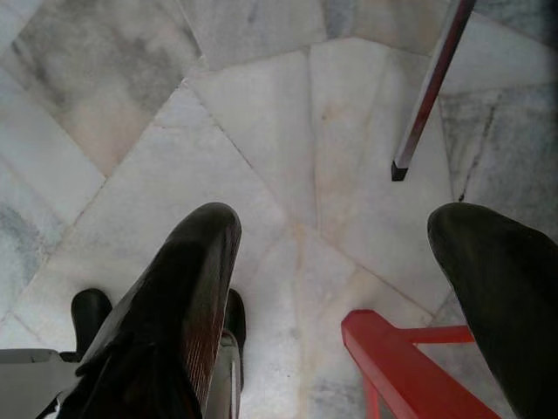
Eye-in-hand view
How far off is the spot at pixel (6, 237) from the spot at pixel (342, 62) (millimetres)?
=> 694 millimetres
Camera distance of the spot at pixel (342, 62) (millimetres)?
=> 655 millimetres
Give me the range from the camera to the spot at pixel (406, 292). I need it in millimetres.
=> 628 millimetres
How far apart, point to point, are the spot at pixel (406, 292) and the spot at pixel (283, 165) (millimetres)?
=> 319 millimetres
Please tell me the depth of the spot at pixel (283, 165) as seen from the camera. I need it in millimetres.
=> 643 millimetres
How far away from the viewer does the spot at pixel (6, 237) sit (millimetres)?
=> 632 millimetres
Need depth of the spot at pixel (139, 176) from the camera. I need it in millimetres.
=> 640 millimetres
